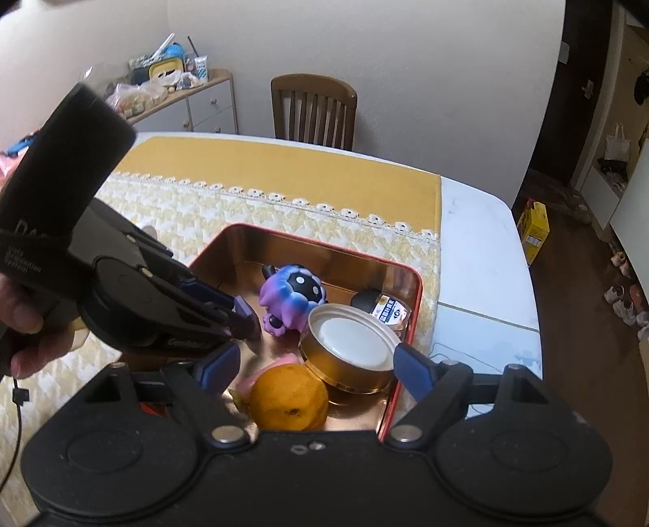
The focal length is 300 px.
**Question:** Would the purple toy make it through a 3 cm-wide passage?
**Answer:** No

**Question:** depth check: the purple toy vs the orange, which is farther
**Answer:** The purple toy

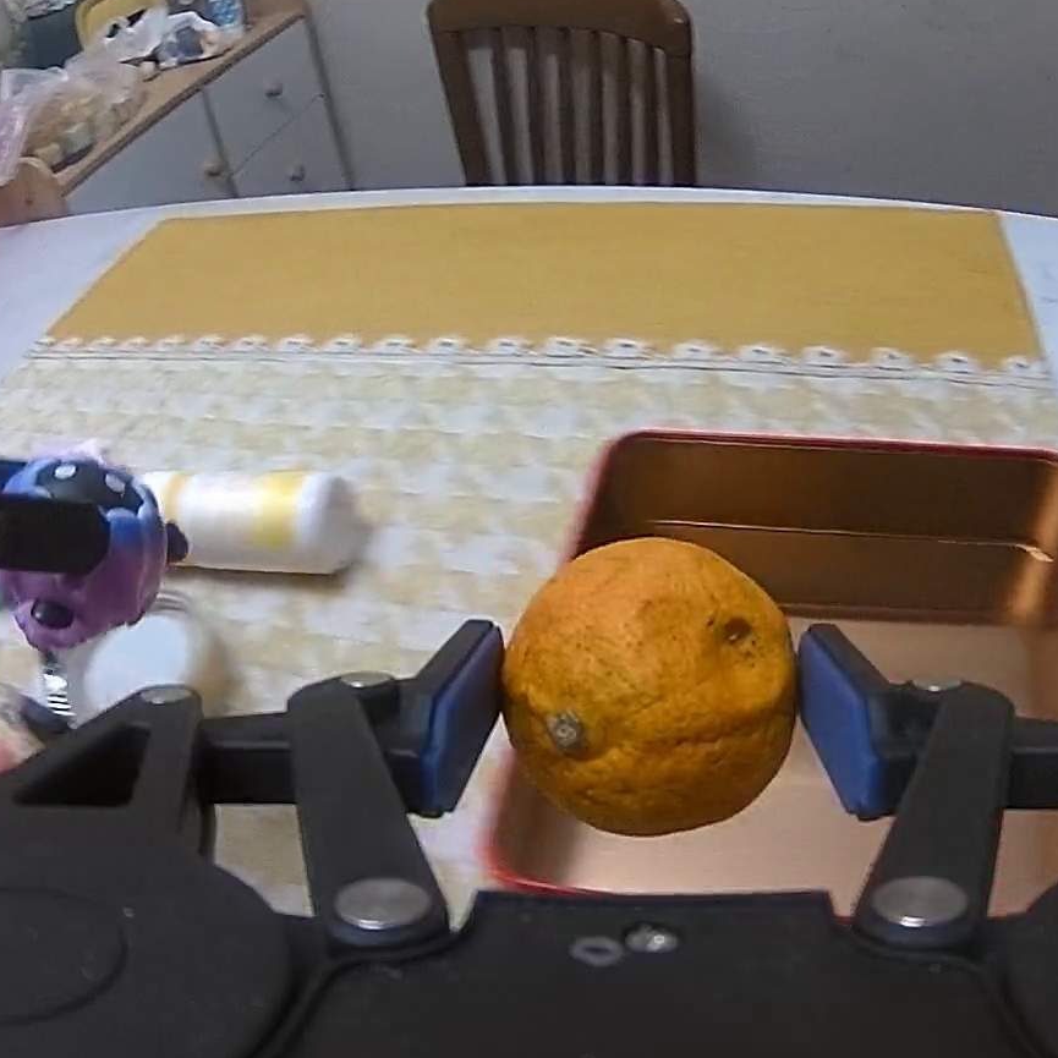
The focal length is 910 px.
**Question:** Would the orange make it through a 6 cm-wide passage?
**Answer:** Yes

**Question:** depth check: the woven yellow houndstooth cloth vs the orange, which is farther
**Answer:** The woven yellow houndstooth cloth

